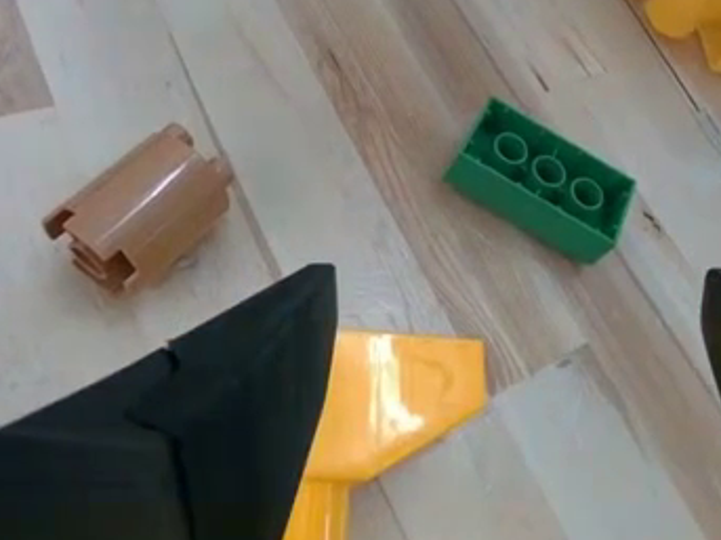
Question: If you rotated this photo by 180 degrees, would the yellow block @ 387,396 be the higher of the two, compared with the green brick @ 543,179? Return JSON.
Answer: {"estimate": "yes"}

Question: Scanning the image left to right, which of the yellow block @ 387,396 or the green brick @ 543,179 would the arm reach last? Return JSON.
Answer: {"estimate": "the green brick"}

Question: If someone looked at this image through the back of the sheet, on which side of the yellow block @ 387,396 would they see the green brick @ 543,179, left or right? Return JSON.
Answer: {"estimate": "left"}

